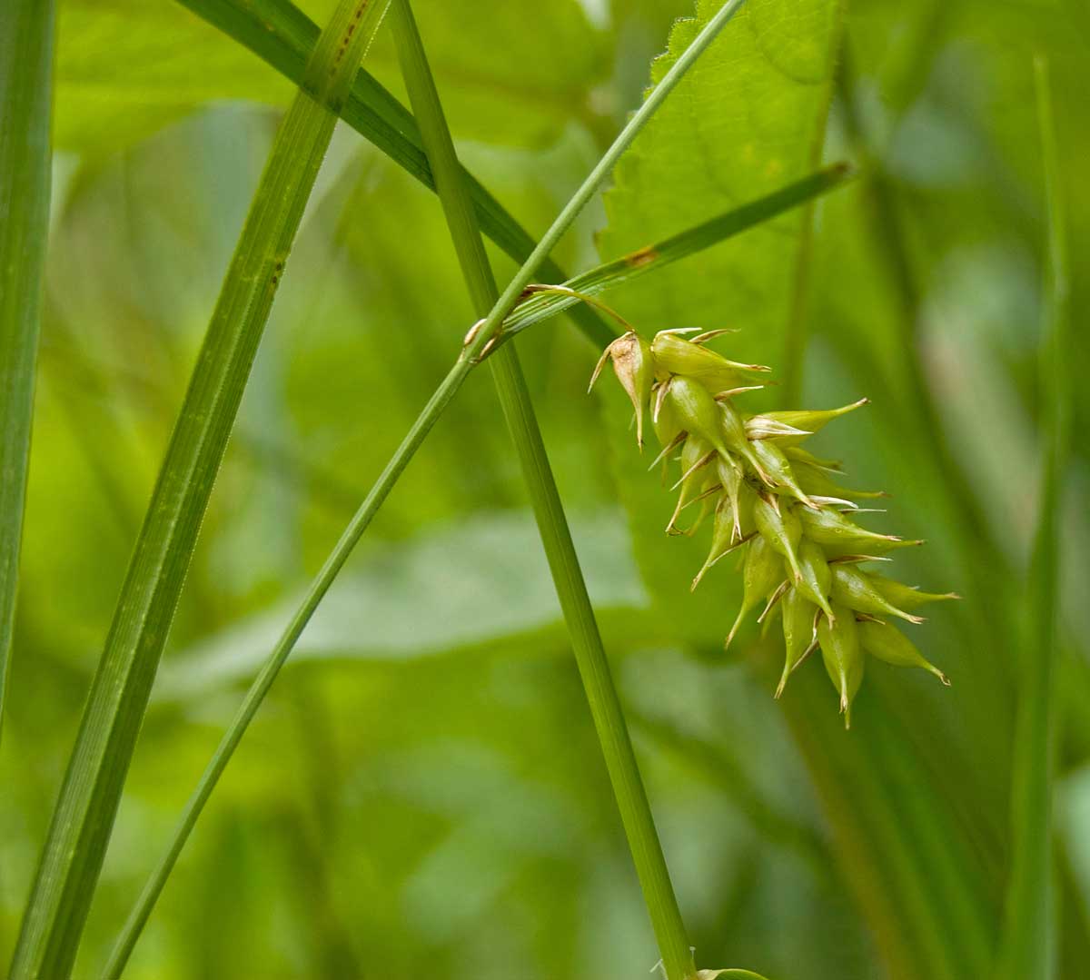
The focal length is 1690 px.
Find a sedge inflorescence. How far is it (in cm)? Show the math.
Location: (770, 507)
Endpoints: (630, 331), (947, 684)
Apparent size = √((947 − 630)² + (684 − 331)²) = 474 px
Real size ≈ 2.6 cm
Depth = focal length × real size / apparent size = 1690 × 2.6 / 474 = 9.3 cm
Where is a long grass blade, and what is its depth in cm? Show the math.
Location: (677, 245)
Endpoints: (503, 324), (850, 170)
Apparent size = √((850 − 503)² + (324 − 170)²) = 380 px
Real size ≈ 2.2 cm
Depth = focal length × real size / apparent size = 1690 × 2.2 / 380 = 9.8 cm
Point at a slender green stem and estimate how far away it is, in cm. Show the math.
Location: (277, 659)
Endpoints: (103, 974), (460, 363)
Apparent size = √((460 − 103)² + (974 − 363)²) = 708 px
Real size ≈ 3.7 cm
Depth = focal length × real size / apparent size = 1690 × 3.7 / 708 = 8.8 cm
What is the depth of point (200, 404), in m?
0.091
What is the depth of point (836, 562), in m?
0.094
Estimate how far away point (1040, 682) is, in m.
0.112
